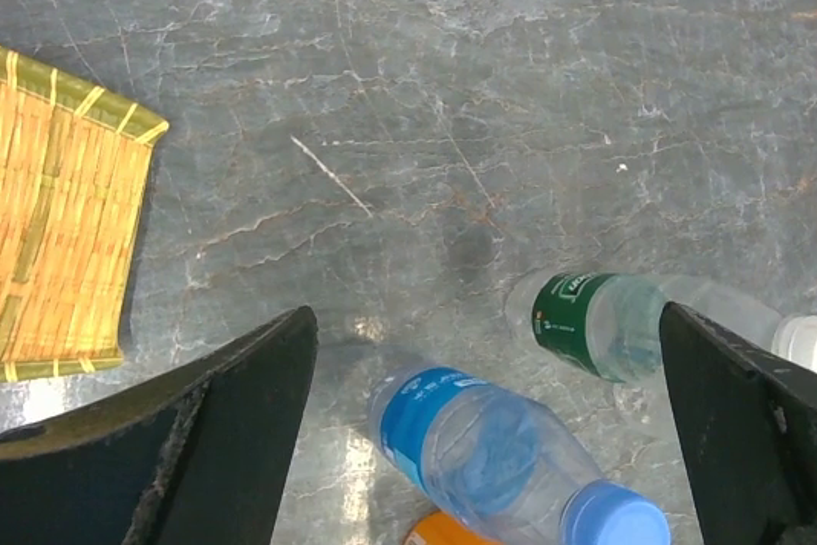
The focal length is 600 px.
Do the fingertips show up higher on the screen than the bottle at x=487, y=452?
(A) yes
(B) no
(A) yes
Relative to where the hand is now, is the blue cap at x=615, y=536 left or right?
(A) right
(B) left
(A) right
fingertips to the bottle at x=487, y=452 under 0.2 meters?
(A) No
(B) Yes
(B) Yes
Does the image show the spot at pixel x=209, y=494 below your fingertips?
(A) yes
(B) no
(A) yes
